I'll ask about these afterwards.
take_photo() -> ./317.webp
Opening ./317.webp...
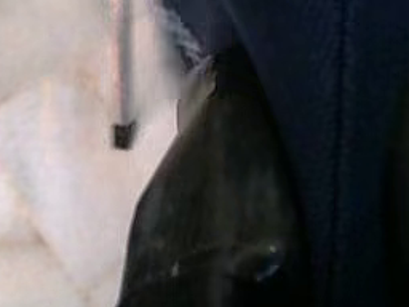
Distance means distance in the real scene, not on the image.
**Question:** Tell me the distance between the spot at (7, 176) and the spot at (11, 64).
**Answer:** 0.164 meters

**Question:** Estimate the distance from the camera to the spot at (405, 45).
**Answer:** 0.062 meters

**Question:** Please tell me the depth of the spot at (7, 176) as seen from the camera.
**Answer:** 0.815 meters

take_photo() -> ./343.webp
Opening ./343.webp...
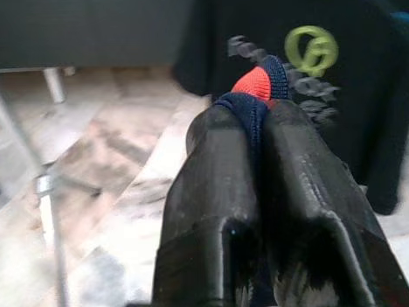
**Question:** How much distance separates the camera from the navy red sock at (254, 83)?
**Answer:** 0.095 meters

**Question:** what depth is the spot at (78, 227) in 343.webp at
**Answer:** 1.026 meters

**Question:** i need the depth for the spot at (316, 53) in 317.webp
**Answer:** 0.060 meters

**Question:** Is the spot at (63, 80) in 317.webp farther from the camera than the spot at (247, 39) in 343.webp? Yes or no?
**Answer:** Yes

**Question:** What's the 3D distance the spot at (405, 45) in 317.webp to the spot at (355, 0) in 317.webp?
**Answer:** 0.007 meters

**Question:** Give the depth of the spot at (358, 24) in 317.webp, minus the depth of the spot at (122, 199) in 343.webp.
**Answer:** -1.043 meters

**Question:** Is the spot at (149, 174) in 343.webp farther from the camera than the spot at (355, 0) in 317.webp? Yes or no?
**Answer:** Yes

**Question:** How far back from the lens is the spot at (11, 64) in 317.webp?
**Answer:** 0.878 meters

